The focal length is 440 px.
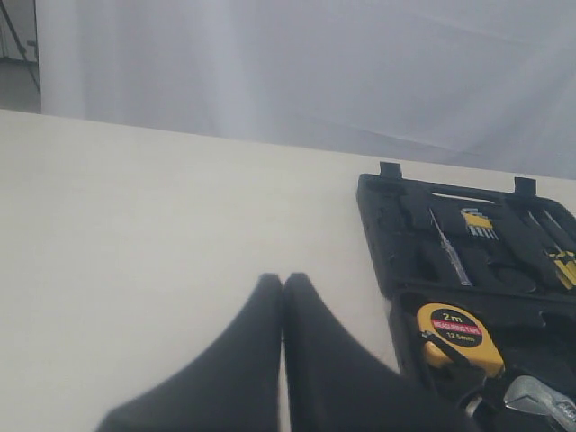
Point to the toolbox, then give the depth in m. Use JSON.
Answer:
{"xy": [378, 233], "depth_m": 0.477}

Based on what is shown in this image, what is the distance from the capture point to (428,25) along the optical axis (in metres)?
0.958

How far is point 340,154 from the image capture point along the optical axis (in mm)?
691

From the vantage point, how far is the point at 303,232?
0.493 meters

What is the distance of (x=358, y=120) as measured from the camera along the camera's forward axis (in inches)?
40.55

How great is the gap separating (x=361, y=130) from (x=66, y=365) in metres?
0.845

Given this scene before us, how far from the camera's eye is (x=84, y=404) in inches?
11.31

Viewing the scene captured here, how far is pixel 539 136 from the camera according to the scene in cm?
107.4

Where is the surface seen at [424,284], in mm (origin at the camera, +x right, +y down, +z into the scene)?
(125, 80, 403)

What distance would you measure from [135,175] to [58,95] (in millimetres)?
463

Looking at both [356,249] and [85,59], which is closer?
[356,249]

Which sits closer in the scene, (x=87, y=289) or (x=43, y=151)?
(x=87, y=289)

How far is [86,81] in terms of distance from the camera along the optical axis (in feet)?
2.911

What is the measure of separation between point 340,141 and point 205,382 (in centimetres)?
99.9

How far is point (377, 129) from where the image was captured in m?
1.043

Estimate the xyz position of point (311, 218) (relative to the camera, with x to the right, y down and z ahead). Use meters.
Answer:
(0.030, 0.026, 0.522)

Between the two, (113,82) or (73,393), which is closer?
(73,393)

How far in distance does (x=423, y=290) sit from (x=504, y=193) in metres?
0.291
